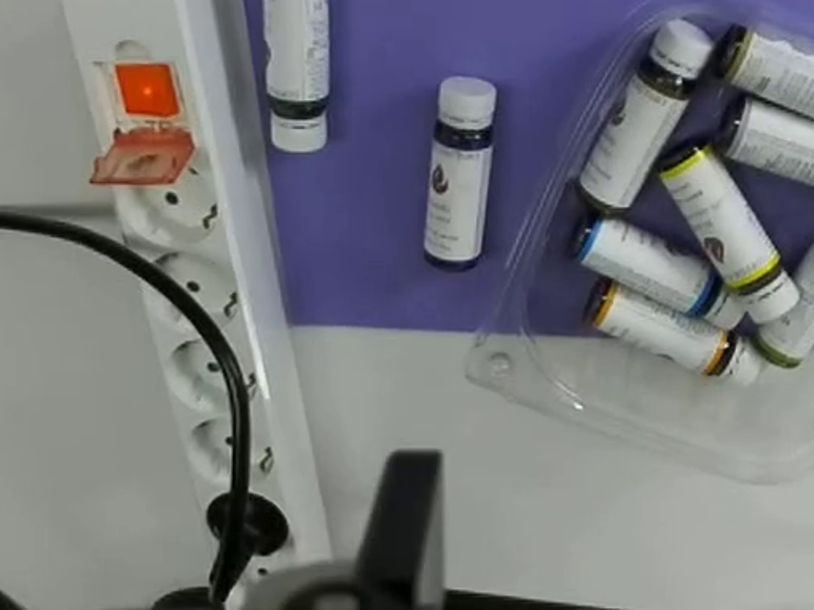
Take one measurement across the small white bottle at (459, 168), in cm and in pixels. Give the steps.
Real size: about 8.0 cm
Edges: (450, 270), (469, 76)
Size in the image = sqrt((469 - 450)^2 + (270 - 76)^2) = 195 px
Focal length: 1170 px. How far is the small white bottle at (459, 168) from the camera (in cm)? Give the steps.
Depth = focal length * real size / size in the image = 1170 * 8.0 / 195 = 48.0 cm
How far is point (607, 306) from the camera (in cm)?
48.9
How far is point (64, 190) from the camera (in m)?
0.52
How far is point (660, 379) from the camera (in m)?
0.54
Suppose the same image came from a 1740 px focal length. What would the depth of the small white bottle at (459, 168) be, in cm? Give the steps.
Depth = focal length * real size / size in the image = 1740 * 8.0 / 195 = 71.4 cm
